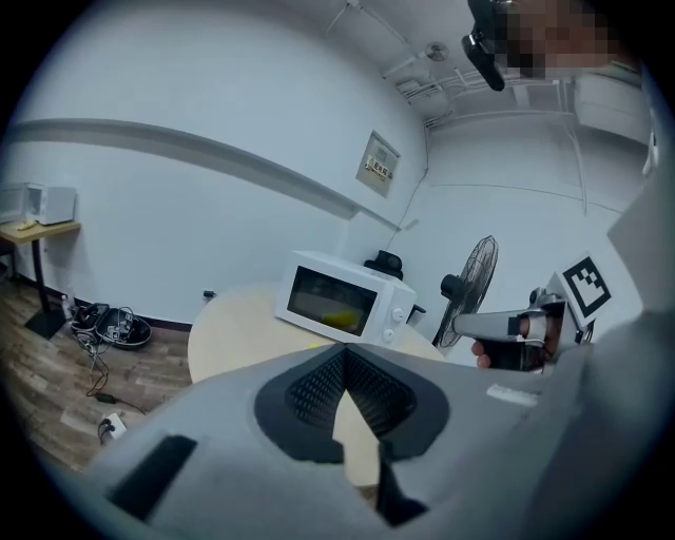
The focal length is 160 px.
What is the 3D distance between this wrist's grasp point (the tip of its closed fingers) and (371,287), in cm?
38.6

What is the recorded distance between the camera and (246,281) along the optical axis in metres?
1.221

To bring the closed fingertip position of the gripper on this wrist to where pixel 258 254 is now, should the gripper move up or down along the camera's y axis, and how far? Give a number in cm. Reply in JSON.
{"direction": "up", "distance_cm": 15.8}

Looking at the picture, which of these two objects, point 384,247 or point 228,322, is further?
point 384,247

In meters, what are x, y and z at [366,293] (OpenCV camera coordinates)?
(0.083, 0.083, 0.491)

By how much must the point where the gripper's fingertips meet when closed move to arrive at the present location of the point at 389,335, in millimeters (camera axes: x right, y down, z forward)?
(152, 169, 369)

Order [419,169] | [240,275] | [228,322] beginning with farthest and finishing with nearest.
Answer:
[419,169] > [240,275] > [228,322]

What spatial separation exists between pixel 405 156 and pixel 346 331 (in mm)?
1976

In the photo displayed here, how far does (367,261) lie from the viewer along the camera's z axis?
1693mm

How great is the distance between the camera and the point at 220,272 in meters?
1.091

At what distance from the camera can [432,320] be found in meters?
1.420

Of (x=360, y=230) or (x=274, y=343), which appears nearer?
(x=274, y=343)

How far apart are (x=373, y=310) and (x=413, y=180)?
192.3cm

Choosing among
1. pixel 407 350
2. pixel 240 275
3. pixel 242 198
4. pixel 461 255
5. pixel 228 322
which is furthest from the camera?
pixel 461 255

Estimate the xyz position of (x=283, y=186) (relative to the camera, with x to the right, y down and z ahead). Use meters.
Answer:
(-0.464, -0.663, 1.173)

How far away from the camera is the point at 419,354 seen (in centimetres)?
58.5

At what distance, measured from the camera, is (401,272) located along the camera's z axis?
1781 mm

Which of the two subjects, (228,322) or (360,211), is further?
(360,211)

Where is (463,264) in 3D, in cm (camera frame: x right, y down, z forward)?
(116.5, -3.0, 128.4)

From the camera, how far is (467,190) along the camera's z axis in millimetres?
1319

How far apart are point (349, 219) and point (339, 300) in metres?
1.232

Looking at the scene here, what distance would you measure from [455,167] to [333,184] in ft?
4.892

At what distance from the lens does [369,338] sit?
19.61 inches

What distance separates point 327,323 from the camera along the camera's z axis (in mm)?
520

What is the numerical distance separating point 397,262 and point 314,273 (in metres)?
1.433

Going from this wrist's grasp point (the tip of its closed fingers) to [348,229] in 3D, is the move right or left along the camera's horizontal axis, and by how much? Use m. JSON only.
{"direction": "right", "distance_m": 0.076}

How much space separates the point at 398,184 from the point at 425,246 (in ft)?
2.511
